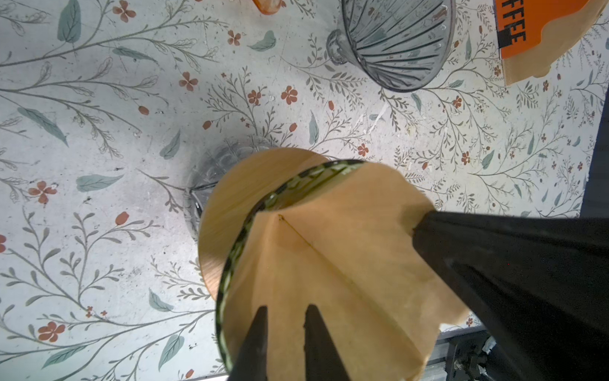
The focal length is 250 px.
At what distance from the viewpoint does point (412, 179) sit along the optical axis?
334 millimetres

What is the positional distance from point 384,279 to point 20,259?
0.832ft

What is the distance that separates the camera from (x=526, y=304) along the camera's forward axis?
9.5 cm

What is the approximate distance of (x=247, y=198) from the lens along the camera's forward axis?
13.0 centimetres

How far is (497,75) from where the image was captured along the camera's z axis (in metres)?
0.38

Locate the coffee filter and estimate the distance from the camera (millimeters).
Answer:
(334,263), 139 millimeters

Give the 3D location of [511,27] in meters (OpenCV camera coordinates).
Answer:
(0.275, -0.206, 0.346)

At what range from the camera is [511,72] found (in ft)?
1.23

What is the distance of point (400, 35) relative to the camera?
232 millimetres

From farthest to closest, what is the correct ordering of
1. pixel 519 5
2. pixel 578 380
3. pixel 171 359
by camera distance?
pixel 519 5
pixel 171 359
pixel 578 380

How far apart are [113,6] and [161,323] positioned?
24.8 cm

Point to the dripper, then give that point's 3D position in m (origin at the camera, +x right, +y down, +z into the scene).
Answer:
[234,206], at (-0.037, 0.007, 0.128)

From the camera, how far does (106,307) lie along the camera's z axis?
0.20 m

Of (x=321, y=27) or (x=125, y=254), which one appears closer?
(x=125, y=254)

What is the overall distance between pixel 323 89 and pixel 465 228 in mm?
202

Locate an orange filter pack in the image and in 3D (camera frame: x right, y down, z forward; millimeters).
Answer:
(553, 6), at (293, -205, 308)

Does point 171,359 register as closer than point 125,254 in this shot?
No

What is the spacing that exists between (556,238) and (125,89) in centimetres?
25.4

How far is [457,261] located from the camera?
100mm

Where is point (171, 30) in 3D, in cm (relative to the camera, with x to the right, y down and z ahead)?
(-10.8, -12.2, 19.0)
